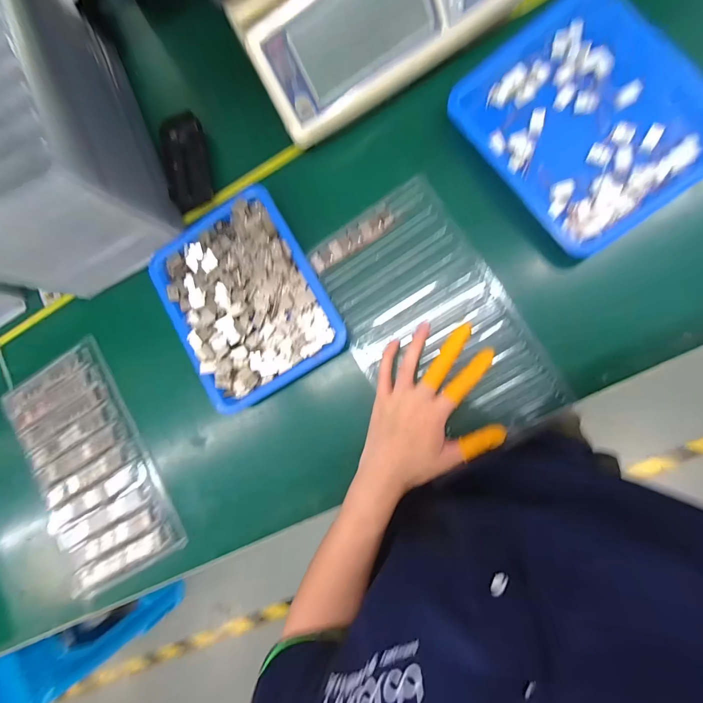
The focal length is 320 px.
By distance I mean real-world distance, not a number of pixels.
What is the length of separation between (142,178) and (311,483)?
1.278 feet

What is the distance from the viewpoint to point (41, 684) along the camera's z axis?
831 millimetres

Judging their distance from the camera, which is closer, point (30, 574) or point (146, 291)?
point (146, 291)

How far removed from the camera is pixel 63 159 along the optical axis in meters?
0.259

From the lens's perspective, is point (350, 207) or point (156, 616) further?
point (156, 616)

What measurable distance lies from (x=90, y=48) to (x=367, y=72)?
32.1cm

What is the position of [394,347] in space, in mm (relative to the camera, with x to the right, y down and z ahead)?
(44, -4, 332)

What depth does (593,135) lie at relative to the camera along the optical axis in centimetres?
32.2

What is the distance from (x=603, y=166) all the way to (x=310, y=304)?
12.77 inches

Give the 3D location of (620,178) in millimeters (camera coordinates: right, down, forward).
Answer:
(260, -168, 313)

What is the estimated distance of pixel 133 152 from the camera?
35.4cm

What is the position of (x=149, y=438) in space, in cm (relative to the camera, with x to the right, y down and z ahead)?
(-25.9, 11.1, 41.3)

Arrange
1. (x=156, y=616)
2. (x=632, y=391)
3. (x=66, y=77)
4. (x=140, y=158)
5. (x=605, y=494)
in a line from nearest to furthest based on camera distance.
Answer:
1. (x=605, y=494)
2. (x=66, y=77)
3. (x=140, y=158)
4. (x=632, y=391)
5. (x=156, y=616)

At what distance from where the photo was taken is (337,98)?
34.4 cm

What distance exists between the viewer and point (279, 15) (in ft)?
0.984

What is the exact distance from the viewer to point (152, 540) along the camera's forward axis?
39.8 centimetres

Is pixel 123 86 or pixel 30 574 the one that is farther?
pixel 30 574

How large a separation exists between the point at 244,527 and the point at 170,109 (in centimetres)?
55.1

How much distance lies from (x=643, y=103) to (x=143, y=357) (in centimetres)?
60.2

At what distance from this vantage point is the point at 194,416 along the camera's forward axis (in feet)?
1.322

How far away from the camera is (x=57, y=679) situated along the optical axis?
2.847ft

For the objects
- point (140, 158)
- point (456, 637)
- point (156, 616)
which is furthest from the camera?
point (156, 616)

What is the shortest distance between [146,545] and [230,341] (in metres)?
0.279
